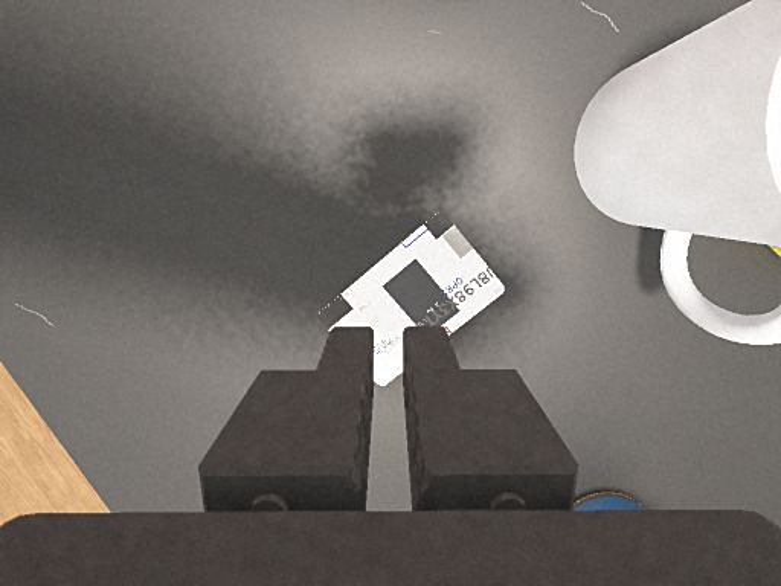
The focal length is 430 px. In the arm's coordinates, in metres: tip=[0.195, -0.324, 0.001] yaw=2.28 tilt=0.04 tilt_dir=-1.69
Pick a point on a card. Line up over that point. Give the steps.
Card: at (415, 292)
Where the gripper would land: (393, 291)
Error right in the image ~ 0.011 m
Error up in the image ~ 0.001 m
Image right, in the arm's axes = (cos(yaw), sin(yaw)) = (cos(2.28), sin(2.28)) = (-0.651, 0.759)
Image up, in the arm's axes = (-sin(yaw), cos(yaw)) = (-0.759, -0.651)
Move = error right * image right + error up * image up = 0.011 * (-0.651, 0.759) + 0.001 * (-0.759, -0.651) = (-0.008, 0.008) m
Goal = tip + move = (0.195, -0.324) + (-0.008, 0.008) = (0.187, -0.316) m
Distance to move = sqrt((-0.008)**2 + 0.008**2) = 0.011 m
Already lined up (within 0.02 m)? 0.011 < 0.02, so yes
